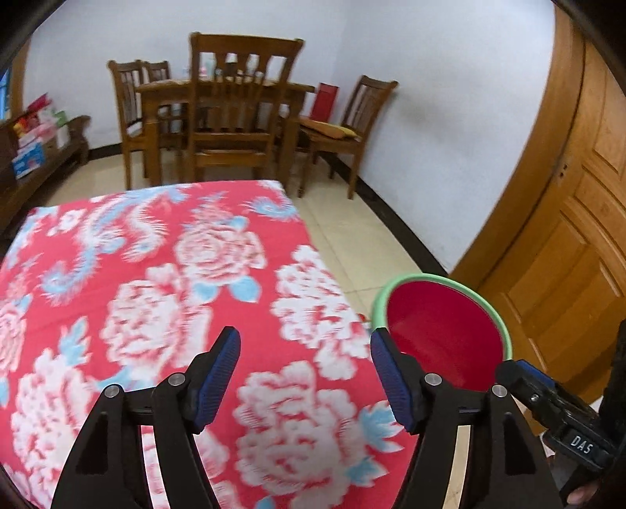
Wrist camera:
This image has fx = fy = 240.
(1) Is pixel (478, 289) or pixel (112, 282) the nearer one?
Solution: Pixel (112, 282), I think.
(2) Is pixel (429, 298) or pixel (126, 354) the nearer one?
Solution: Pixel (126, 354), I think.
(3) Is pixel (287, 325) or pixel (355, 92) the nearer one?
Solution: Pixel (287, 325), I think.
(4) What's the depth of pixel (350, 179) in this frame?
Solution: Maybe 161.9 centimetres.
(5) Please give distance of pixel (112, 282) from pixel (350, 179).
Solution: 163.4 centimetres
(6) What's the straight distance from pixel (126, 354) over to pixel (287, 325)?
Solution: About 16.7 centimetres, straight-line.
